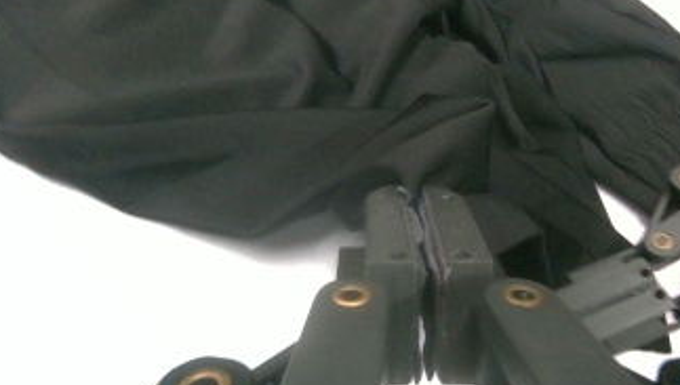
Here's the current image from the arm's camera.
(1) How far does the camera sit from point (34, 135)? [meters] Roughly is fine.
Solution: around 0.15 meters
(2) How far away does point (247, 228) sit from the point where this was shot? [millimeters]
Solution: around 148 millimeters
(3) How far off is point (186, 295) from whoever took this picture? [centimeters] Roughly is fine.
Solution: around 14 centimeters
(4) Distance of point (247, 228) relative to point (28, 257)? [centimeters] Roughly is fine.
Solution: around 6 centimeters
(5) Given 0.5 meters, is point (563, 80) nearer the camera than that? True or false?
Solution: true
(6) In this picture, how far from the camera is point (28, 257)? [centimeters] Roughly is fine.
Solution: around 14 centimeters
